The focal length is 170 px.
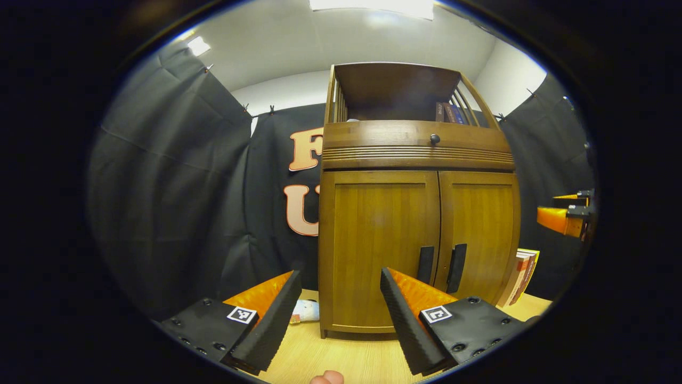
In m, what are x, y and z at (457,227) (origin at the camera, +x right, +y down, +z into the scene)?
(0.274, 0.085, 0.324)

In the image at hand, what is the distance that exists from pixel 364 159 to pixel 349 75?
575 millimetres

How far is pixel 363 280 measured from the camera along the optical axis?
0.350 m

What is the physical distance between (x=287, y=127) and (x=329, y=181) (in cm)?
89.6

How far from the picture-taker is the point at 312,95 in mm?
1321

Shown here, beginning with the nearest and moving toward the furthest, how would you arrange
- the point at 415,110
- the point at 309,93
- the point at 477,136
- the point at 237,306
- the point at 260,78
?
the point at 237,306 < the point at 477,136 < the point at 415,110 < the point at 309,93 < the point at 260,78

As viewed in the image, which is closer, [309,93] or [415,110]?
[415,110]

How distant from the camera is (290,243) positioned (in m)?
0.938

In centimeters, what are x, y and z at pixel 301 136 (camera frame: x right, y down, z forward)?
(-24.1, -42.3, 100.1)

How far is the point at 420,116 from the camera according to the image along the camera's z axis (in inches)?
31.95

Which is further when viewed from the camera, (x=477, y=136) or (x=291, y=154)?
(x=291, y=154)

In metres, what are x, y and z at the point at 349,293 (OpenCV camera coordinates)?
(0.024, 0.270, 0.349)

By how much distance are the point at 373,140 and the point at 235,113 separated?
987 mm

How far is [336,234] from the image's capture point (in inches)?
14.74

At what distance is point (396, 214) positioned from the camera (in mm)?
363

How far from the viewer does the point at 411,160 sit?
14.56 inches

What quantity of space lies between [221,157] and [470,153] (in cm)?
109.1

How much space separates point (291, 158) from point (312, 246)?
1.963 ft

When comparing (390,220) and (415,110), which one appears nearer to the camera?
(390,220)

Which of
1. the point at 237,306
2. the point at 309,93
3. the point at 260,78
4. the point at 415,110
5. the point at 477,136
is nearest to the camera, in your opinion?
the point at 237,306

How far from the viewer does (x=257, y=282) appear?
2.677 feet

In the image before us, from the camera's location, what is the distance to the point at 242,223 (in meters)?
0.865

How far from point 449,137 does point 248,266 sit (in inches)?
44.64
